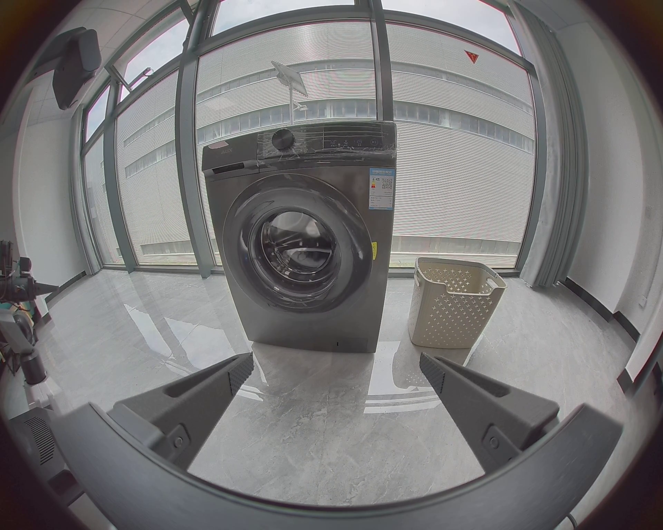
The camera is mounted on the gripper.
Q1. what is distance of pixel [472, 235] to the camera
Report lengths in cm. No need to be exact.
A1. The depth is 120 centimeters.

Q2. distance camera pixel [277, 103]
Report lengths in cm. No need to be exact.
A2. The depth is 93 centimeters.

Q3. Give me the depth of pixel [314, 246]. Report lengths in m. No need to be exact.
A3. The camera is 0.59 meters from pixel [314, 246].

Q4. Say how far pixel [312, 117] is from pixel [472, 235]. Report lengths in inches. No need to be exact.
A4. Around 58 inches, point to point.

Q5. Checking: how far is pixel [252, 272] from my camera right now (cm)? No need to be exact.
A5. That's 60 centimeters.

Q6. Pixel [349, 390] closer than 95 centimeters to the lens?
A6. yes

